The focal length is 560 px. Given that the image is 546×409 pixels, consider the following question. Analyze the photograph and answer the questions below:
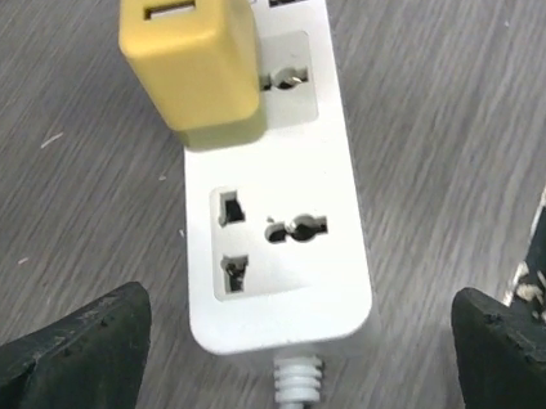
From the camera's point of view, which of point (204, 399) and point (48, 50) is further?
point (48, 50)

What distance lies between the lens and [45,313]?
191 millimetres

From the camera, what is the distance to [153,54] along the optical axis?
0.130 meters

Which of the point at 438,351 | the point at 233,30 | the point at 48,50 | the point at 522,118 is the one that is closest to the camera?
the point at 233,30

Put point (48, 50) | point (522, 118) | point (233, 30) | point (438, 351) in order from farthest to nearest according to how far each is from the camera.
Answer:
point (48, 50)
point (522, 118)
point (438, 351)
point (233, 30)

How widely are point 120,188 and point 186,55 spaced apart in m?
0.087

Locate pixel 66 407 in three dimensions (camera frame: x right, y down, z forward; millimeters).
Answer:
(-36, 36, 99)

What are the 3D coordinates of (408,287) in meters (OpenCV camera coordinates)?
(0.042, 0.025, 0.167)

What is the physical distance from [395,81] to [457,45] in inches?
1.04

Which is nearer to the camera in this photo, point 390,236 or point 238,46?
point 238,46

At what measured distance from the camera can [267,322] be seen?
0.141m

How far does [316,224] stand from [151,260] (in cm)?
6.7

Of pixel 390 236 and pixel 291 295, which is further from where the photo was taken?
pixel 390 236

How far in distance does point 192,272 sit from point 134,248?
4.9 centimetres

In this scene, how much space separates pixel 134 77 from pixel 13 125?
52 mm

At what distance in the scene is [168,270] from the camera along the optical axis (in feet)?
0.615

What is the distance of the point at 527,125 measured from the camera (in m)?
0.180

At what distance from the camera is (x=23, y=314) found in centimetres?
19.3

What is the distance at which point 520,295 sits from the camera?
16.0 centimetres

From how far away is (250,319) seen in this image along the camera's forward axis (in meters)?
0.142

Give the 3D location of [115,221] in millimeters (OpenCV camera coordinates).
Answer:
(-55, 6, 200)

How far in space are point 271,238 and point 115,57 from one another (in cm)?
12.2

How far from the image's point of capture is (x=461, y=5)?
0.206 m
